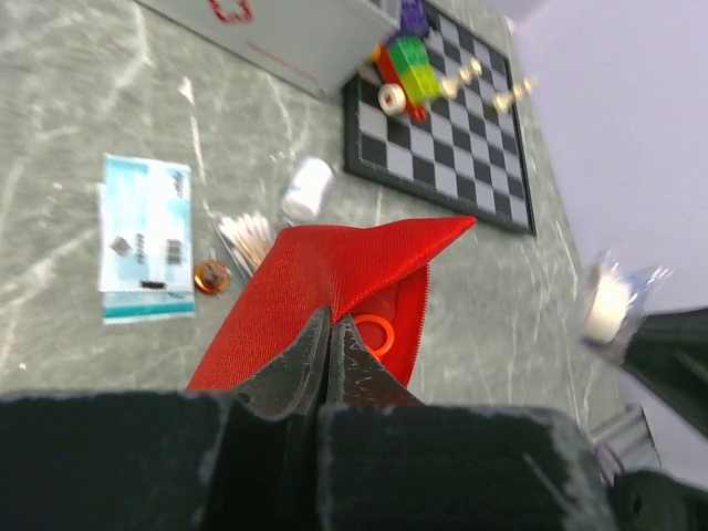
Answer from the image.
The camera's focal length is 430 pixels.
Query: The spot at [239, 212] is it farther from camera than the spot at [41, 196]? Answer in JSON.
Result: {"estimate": true}
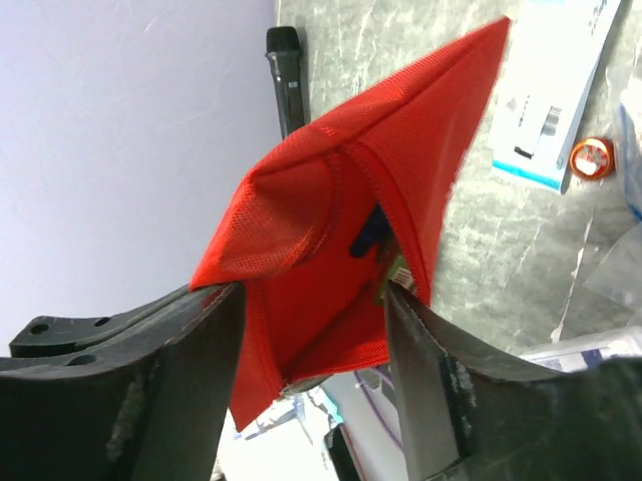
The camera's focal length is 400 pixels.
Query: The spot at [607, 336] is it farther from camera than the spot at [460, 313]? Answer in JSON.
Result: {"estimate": false}
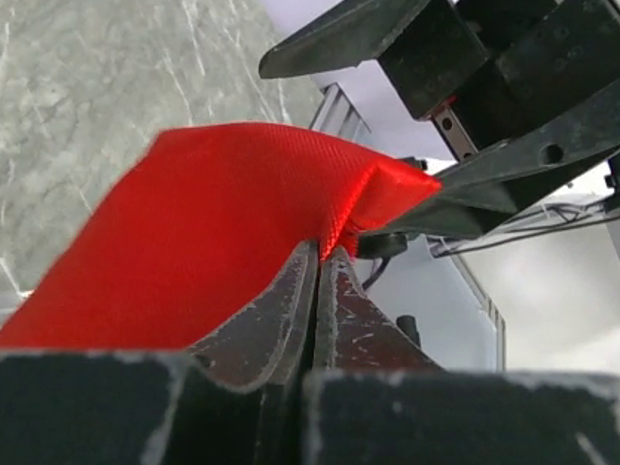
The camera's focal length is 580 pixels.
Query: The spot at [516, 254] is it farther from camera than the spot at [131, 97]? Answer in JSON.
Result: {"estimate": true}
